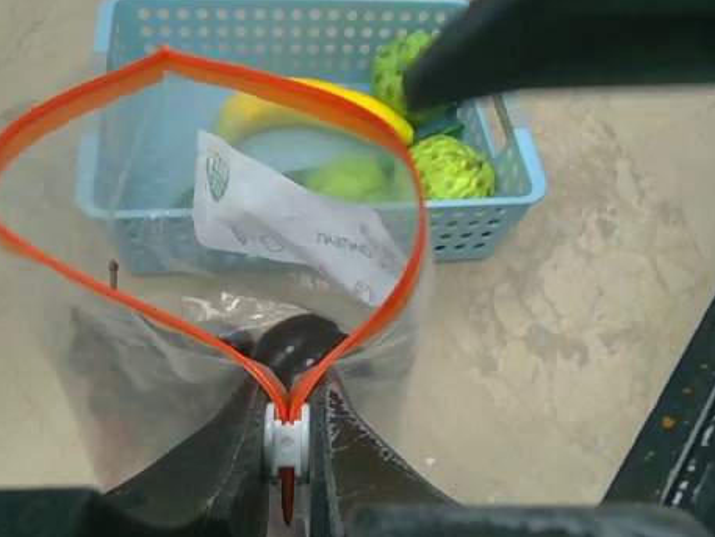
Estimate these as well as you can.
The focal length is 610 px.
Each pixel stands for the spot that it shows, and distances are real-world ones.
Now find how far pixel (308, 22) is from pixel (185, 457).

Close to 0.462 m.

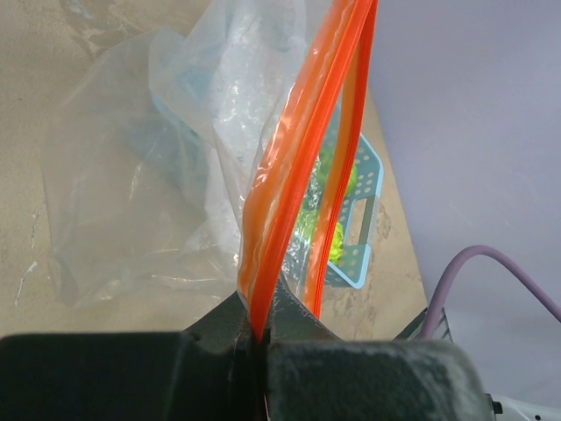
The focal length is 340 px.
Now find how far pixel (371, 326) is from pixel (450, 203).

Close to 0.322 m.

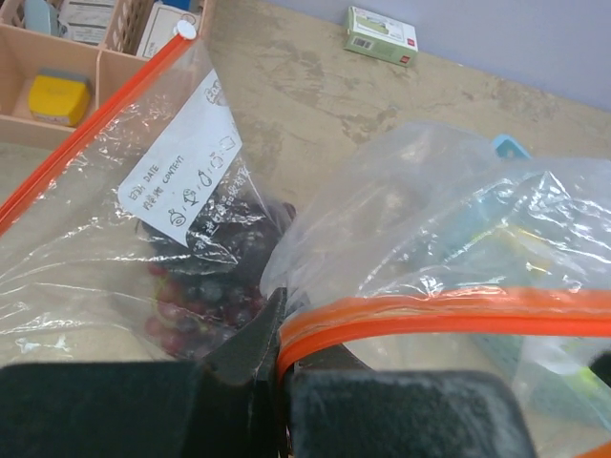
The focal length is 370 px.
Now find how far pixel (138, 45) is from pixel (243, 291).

Close to 0.319 m.

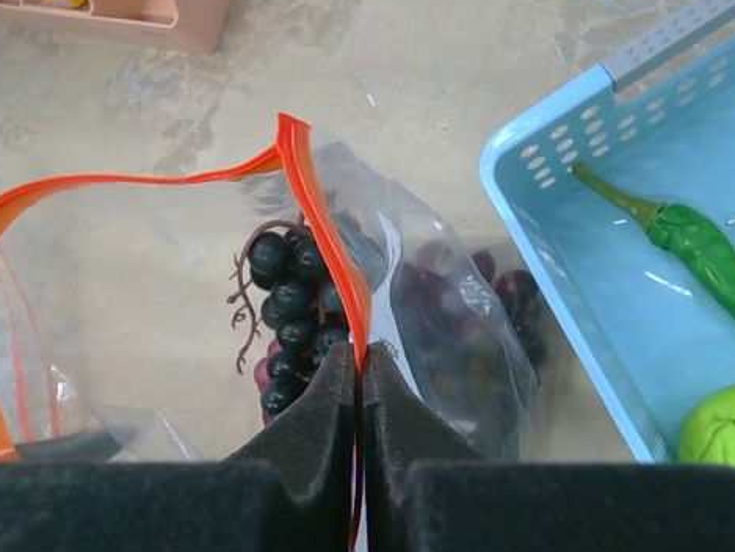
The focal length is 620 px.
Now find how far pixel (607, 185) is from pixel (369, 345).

Close to 0.221 m.

